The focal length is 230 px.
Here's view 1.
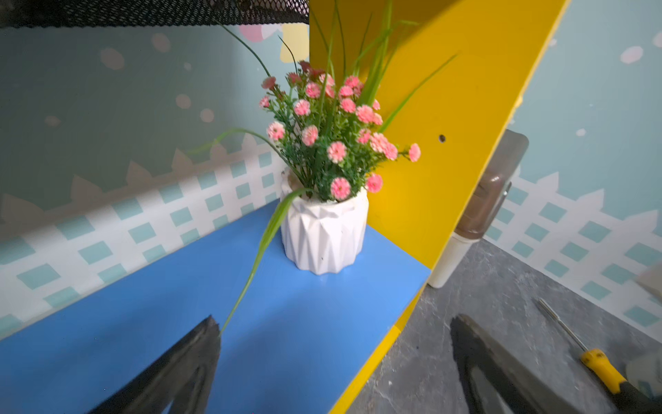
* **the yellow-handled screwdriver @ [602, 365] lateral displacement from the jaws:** 35 centimeters to the right
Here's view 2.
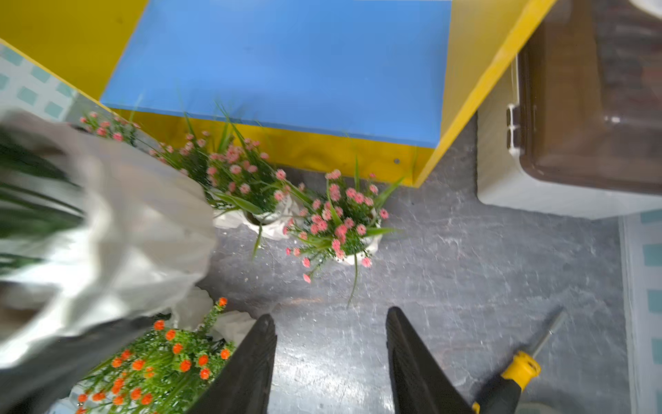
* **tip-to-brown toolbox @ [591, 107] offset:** 21 centimeters to the right, 7 centimeters up and 13 centimeters forward
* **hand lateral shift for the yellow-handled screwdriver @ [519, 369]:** 24 centimeters to the right
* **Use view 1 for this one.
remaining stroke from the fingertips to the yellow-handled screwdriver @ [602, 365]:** 12 centimeters
